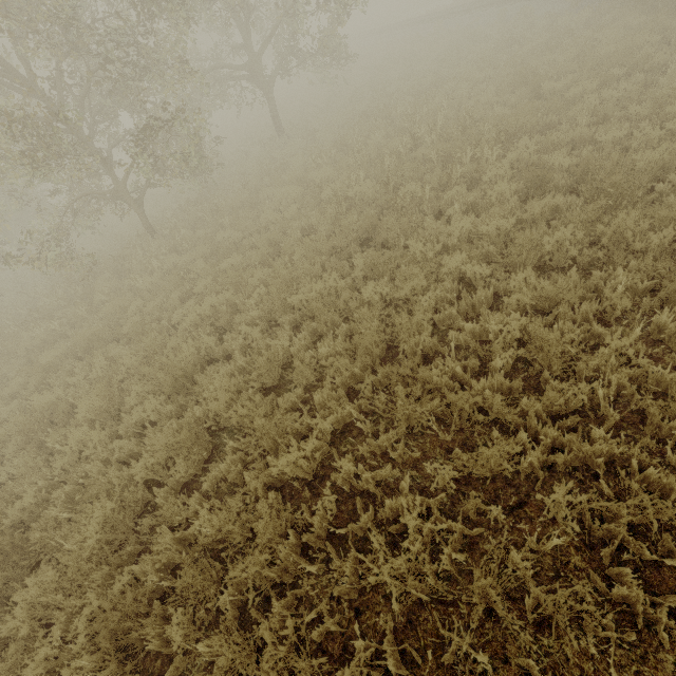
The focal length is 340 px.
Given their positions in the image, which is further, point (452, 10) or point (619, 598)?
point (452, 10)

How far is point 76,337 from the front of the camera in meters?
8.27

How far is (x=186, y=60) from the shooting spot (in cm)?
896

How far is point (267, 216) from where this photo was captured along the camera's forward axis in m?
9.98

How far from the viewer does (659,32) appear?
877 cm

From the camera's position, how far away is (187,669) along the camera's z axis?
334cm

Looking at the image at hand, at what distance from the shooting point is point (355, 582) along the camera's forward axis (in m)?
3.23

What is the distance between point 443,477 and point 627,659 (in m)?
1.73

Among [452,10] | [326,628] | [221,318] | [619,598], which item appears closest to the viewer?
[619,598]

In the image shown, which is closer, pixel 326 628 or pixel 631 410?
pixel 326 628

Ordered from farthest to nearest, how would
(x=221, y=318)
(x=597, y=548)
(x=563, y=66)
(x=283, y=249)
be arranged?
(x=563, y=66) > (x=283, y=249) > (x=221, y=318) > (x=597, y=548)

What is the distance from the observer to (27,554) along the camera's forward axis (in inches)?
185

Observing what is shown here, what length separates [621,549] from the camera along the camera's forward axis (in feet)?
9.30

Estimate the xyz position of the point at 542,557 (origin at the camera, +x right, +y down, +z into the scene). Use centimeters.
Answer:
(180, 193, 298)

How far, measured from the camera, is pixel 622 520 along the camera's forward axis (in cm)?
270

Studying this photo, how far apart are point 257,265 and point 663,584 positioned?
816 cm

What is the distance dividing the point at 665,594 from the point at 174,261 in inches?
445

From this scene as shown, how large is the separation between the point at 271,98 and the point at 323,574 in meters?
17.7

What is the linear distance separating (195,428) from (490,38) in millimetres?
22281

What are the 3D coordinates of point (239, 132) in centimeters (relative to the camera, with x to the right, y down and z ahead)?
(-661, -1375, 2262)

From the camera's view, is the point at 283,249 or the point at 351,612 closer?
the point at 351,612

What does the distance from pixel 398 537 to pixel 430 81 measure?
1640 centimetres

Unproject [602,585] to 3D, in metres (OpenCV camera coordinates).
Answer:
(2.04, 1.91, 2.61)
